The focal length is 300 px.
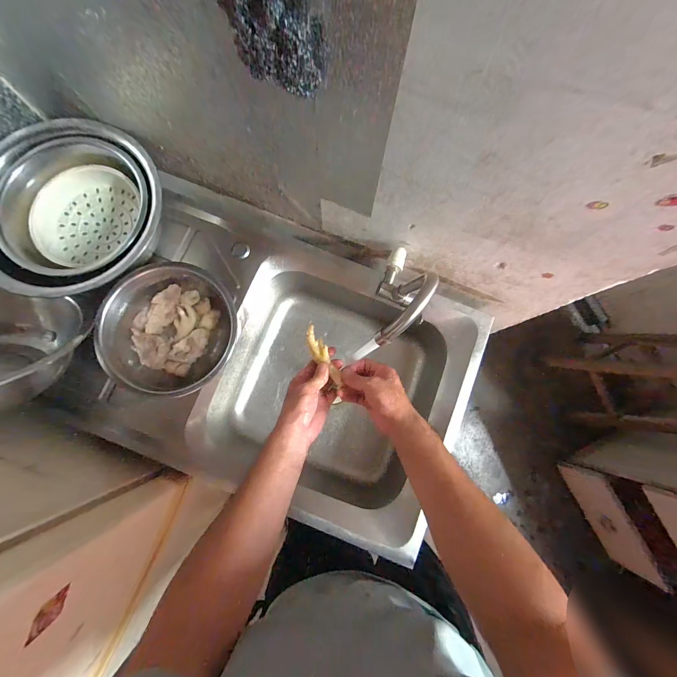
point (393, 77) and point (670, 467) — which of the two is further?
point (670, 467)

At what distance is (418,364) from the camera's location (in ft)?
2.444

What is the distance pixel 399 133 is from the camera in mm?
338

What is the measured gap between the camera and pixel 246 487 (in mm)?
380

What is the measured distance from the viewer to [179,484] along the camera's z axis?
0.587 metres

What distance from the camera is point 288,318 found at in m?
0.777

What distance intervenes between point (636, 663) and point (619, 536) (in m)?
0.481

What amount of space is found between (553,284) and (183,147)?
0.675 m

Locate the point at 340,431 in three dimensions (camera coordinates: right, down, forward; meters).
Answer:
(0.006, 0.235, 0.756)

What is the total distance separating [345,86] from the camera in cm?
31.0

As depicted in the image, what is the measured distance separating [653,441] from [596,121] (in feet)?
4.402

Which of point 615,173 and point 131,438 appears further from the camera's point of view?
point 131,438

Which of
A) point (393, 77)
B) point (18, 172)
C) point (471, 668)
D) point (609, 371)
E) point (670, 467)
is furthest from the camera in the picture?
point (609, 371)

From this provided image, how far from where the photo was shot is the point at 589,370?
4.365 ft

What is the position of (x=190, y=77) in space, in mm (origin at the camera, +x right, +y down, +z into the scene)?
(-189, -333, 385)

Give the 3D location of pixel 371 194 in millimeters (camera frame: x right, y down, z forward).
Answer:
(50, -217, 455)

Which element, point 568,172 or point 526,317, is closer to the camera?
point 568,172

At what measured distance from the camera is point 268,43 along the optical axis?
26.9cm

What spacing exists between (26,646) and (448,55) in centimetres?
72.3

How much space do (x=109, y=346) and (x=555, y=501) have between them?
186.9cm

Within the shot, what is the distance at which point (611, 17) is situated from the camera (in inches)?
7.98

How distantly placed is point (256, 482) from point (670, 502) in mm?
1305

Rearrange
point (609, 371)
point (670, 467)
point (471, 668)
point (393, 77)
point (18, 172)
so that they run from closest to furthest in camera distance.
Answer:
point (393, 77) < point (471, 668) < point (18, 172) < point (670, 467) < point (609, 371)
